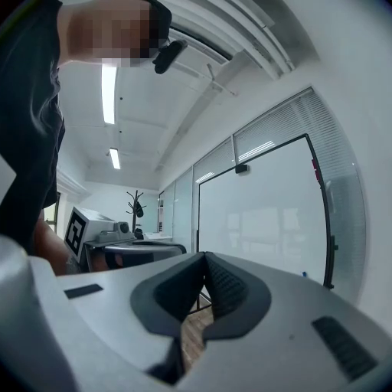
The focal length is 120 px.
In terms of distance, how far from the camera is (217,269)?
0.279ft

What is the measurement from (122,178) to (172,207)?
2.56m

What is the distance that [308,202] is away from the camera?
1.524ft

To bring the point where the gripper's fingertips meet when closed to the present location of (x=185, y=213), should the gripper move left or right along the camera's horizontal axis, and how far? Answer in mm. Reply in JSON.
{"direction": "left", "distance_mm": 250}

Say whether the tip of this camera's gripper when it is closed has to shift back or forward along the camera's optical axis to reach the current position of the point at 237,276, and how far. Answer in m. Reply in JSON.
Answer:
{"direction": "back", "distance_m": 0.044}

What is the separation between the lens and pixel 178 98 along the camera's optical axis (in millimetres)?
1990

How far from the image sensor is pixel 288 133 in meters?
0.83

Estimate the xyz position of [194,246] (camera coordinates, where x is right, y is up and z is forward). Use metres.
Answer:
(-0.028, -0.947, 2.052)

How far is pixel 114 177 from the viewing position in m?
4.02

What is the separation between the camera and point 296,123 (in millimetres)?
745

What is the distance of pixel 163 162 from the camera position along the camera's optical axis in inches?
172.88

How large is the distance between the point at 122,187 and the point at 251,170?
15.309 ft

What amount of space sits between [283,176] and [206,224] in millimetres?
911

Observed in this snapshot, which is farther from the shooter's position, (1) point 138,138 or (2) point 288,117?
(1) point 138,138

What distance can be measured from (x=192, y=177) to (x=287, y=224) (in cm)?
204.8

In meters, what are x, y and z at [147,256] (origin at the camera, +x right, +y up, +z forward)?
(-0.059, -0.073, 0.126)

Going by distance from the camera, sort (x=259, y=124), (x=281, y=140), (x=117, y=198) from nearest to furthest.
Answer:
(x=281, y=140), (x=259, y=124), (x=117, y=198)

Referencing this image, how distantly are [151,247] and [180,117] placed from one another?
281.3 centimetres

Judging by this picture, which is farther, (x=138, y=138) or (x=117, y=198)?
(x=117, y=198)

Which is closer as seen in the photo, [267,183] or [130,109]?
[267,183]

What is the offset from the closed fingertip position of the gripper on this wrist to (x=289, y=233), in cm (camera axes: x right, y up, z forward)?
(53.8, -17.0, 42.5)

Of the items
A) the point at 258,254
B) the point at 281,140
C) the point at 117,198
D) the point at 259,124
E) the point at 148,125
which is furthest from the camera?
the point at 117,198

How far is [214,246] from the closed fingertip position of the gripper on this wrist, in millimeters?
1113

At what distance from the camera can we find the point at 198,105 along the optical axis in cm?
214.6

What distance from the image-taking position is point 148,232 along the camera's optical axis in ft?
12.74

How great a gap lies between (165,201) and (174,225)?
4.084ft

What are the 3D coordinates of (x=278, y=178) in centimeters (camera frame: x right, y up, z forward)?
(52.6, 11.1, 63.6)
